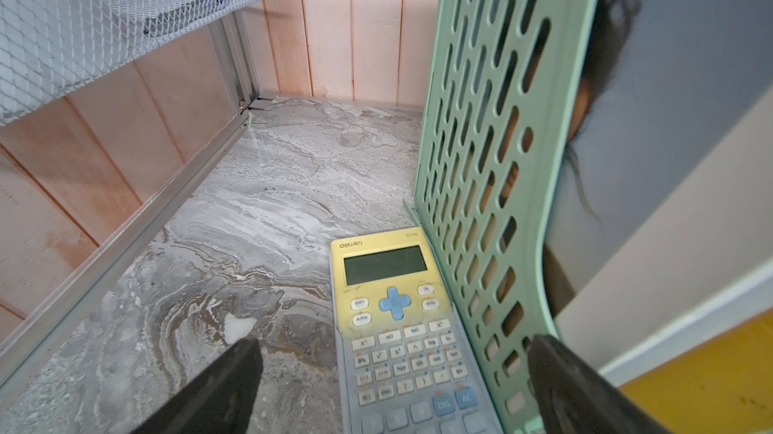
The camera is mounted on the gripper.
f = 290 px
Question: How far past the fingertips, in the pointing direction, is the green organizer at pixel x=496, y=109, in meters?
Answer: 0.068 meters

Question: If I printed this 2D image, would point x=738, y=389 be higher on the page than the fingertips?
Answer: No

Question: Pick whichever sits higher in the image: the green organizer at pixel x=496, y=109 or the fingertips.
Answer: The green organizer at pixel x=496, y=109

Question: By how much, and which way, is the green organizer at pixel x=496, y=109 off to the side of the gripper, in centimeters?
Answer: Right 4.6 centimeters

